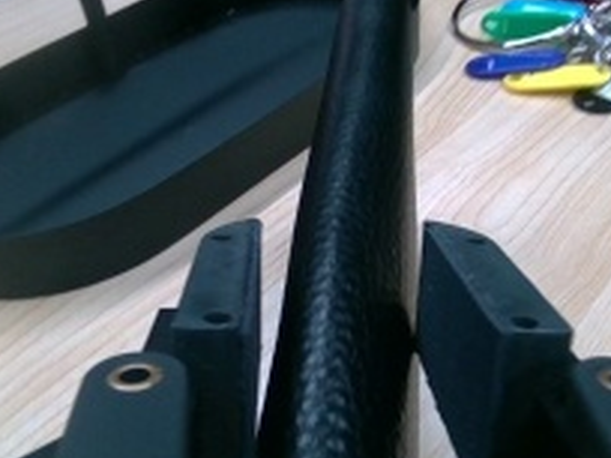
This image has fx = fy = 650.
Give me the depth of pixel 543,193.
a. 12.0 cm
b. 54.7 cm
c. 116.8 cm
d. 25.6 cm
d. 25.6 cm
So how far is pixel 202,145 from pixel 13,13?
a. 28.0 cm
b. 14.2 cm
a. 28.0 cm
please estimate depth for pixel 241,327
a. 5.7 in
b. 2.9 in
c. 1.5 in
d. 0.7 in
b. 2.9 in
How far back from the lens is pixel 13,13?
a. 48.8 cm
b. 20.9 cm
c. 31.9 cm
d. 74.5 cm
a. 48.8 cm
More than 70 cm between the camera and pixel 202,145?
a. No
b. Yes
a. No
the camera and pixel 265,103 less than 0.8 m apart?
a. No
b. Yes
b. Yes
